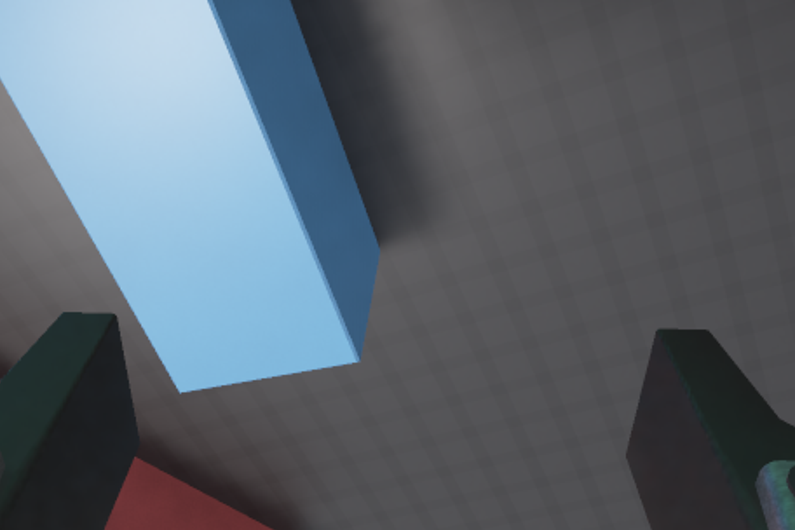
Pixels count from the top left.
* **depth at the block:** 5.5in
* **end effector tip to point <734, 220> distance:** 5.7in
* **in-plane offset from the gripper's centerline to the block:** Left: 1.7in / up: 0.5in
